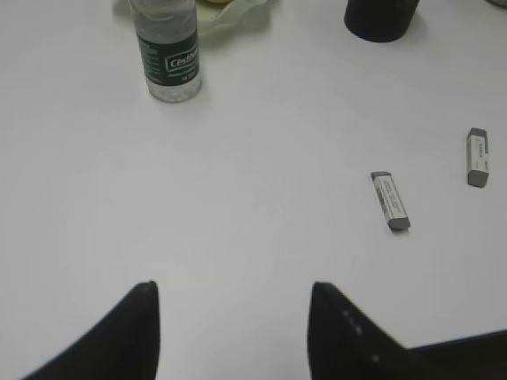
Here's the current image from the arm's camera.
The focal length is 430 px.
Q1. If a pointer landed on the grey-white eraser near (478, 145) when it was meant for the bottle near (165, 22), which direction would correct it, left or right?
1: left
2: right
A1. 1

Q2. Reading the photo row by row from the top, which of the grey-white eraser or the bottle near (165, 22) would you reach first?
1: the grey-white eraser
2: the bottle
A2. 2

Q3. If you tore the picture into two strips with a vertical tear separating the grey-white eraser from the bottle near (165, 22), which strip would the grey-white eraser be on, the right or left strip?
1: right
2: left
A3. 1

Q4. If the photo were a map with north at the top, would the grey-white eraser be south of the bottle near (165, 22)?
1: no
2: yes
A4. 2

